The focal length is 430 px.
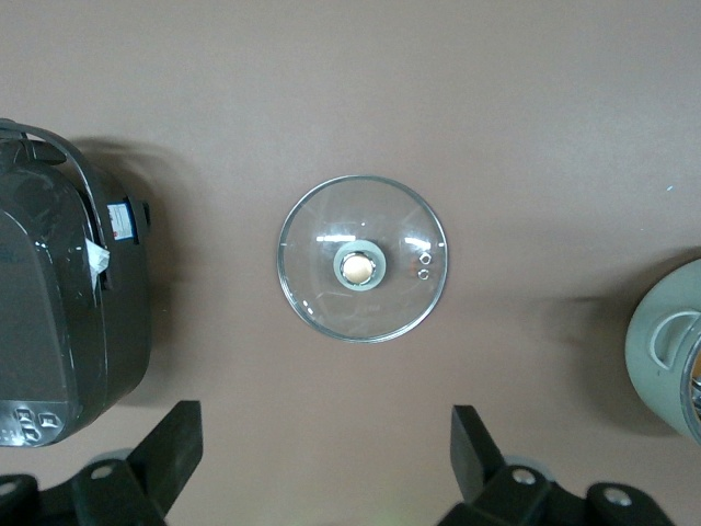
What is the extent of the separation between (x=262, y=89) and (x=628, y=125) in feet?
1.573

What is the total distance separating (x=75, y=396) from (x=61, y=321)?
0.092 meters

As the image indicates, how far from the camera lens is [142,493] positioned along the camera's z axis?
0.300 feet

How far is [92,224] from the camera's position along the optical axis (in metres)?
0.477

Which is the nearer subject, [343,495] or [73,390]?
[73,390]

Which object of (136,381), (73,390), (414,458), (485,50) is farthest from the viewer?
(414,458)

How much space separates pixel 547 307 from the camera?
59.0cm

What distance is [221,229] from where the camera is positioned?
2.024ft

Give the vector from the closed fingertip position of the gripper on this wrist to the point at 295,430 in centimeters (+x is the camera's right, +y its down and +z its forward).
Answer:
(-8.2, 19.3, 50.3)

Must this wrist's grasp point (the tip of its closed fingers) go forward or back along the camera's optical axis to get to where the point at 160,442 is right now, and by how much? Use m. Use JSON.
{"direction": "back", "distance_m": 0.045}

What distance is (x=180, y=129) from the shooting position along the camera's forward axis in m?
0.595

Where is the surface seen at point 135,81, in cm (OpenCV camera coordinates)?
(-30.6, -26.0, 58.9)

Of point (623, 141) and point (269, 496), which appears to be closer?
point (623, 141)

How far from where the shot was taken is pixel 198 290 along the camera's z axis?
63.9 centimetres

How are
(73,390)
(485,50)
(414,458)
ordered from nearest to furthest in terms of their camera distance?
(73,390) < (485,50) < (414,458)

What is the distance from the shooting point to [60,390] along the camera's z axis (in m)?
0.479

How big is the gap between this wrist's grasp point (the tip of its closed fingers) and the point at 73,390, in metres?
0.452

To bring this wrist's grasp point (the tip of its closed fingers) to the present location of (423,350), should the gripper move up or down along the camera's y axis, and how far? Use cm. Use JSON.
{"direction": "down", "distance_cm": 5.8}

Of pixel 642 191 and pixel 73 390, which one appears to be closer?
pixel 73 390

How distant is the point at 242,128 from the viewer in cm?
58.6

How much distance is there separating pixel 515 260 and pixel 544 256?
39 millimetres

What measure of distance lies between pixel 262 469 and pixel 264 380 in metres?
0.157

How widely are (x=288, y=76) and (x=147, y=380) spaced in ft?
1.685

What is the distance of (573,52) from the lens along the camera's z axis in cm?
52.8

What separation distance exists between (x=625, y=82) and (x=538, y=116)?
0.111 m

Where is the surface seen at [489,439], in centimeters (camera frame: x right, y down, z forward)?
(4.0, 5.1, 12.4)

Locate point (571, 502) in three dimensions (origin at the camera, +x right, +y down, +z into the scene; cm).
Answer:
(5.3, 5.7, 10.3)
